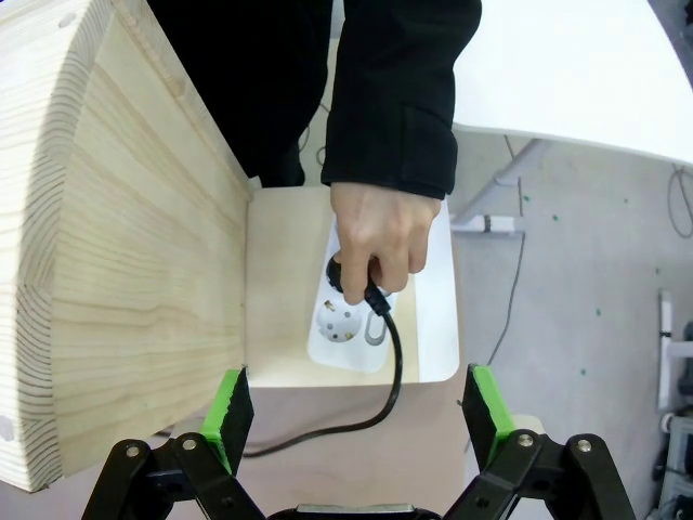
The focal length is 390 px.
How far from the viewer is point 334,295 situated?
335 mm

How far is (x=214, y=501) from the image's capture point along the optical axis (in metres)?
0.072

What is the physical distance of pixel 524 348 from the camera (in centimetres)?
127.6

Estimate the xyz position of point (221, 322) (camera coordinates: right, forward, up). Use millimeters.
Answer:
(-97, 290, -41)

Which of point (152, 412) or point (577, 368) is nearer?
point (152, 412)

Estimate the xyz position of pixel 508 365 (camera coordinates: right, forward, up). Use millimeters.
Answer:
(564, 1266, -338)

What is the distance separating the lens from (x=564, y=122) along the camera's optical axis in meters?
0.473

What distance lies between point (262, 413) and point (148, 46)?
36.4 centimetres

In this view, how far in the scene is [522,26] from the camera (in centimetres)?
50.2

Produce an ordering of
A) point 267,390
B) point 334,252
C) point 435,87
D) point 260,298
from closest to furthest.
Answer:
point 435,87
point 334,252
point 260,298
point 267,390

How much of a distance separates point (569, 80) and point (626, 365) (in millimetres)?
1292

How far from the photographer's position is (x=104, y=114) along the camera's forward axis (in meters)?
0.127

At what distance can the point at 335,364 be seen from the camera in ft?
1.068

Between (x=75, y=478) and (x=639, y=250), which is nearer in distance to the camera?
(x=75, y=478)

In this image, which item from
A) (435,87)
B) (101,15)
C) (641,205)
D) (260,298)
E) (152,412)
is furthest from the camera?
(641,205)

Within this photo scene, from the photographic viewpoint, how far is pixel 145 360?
0.539 ft

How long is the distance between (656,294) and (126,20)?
6.118ft

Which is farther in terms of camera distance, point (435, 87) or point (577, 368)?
point (577, 368)

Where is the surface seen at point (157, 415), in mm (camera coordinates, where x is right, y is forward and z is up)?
(-94, 169, -73)

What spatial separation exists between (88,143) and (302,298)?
26.8 cm

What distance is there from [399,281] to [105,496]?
239mm

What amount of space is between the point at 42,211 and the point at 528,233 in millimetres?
1468

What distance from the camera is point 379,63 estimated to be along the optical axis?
0.240 m
